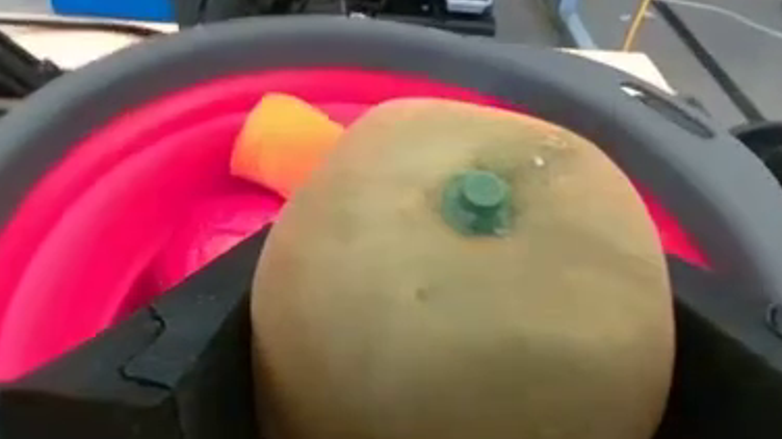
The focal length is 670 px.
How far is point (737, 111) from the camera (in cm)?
225.2
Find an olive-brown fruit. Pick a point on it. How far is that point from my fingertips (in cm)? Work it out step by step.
Where the fingertips would meet: pixel (429, 247), depth ≈ 10.9 cm
Olive-brown fruit: pixel (460, 300), depth ≈ 6.9 cm
Ahead = object depth − fingertip depth = 6.9 − 10.9 = -4.0 cm
Right of the fingertips ≈ -0.1 cm
Down from the fingertips ≈ -0.1 cm
Distance = √(ahead² + right² + down²) = √((-4.0)² + (-0.1)² + (-0.1)²) = 4.0 cm
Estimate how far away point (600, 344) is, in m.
0.068
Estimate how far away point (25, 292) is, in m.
0.153
